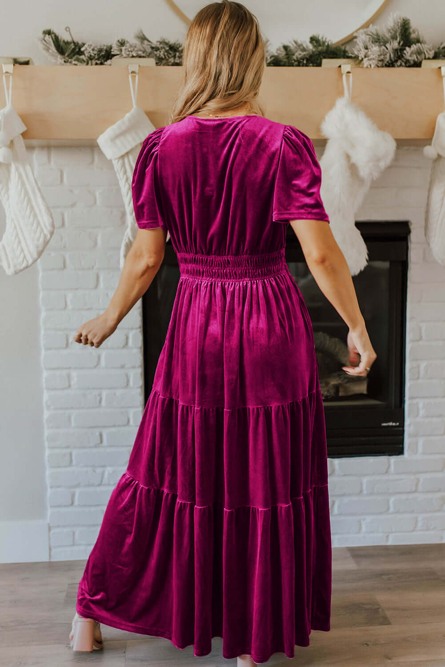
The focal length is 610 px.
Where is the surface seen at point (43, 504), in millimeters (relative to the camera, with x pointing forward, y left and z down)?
(2070, 605, 580)

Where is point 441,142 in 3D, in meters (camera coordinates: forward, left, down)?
(1.73, -0.62, -0.54)

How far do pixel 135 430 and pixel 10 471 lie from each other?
1.45ft

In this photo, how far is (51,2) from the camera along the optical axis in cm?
184

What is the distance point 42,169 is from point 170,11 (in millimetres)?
622

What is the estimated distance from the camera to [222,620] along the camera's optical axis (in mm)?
1415

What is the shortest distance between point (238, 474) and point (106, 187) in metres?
1.02

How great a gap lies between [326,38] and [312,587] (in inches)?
62.7

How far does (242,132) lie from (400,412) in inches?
50.3

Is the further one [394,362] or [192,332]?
[394,362]

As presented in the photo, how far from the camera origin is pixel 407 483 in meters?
2.13

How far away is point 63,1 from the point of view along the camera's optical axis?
1840 mm

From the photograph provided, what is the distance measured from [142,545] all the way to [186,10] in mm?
1553

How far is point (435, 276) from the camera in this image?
6.67 feet

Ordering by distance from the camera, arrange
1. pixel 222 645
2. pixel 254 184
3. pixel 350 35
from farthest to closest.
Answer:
1. pixel 350 35
2. pixel 222 645
3. pixel 254 184

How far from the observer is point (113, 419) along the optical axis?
2.02m

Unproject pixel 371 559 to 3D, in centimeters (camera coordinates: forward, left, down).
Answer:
(205, -50, 76)

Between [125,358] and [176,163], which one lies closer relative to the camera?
[176,163]

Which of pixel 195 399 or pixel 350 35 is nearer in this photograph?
pixel 195 399

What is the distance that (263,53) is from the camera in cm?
127

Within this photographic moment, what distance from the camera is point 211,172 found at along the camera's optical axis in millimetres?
1231

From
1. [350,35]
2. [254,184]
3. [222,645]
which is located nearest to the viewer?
[254,184]

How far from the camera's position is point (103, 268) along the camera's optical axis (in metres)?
1.94
